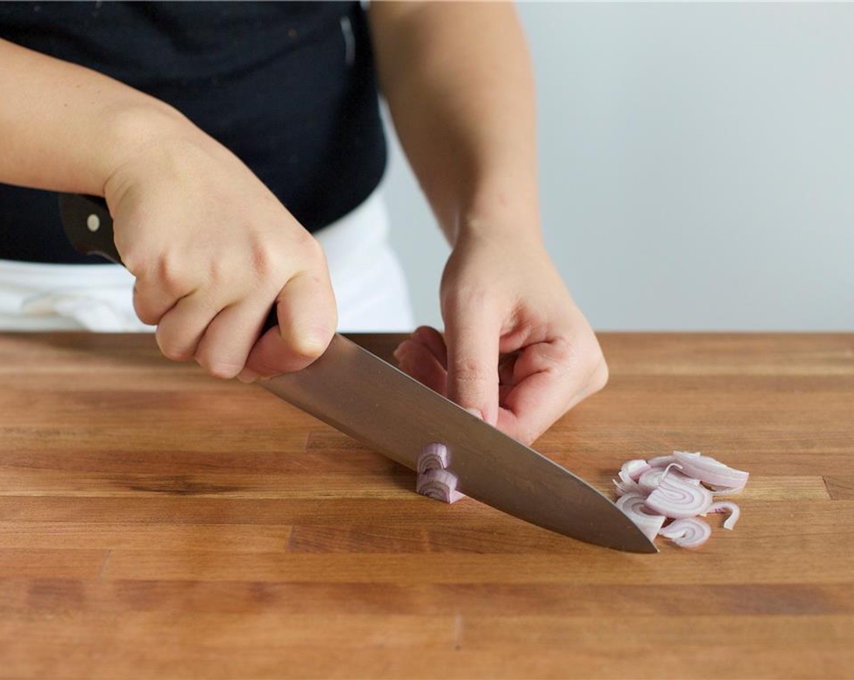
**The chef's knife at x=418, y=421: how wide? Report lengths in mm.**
37

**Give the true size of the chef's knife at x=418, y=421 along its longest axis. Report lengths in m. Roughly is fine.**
0.32

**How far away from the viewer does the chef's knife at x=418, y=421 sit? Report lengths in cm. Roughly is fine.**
72

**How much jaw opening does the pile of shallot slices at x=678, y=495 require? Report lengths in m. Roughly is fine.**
0.06

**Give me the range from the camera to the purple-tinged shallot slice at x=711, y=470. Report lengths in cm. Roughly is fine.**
73

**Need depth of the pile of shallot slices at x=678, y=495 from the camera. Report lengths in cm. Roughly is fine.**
71

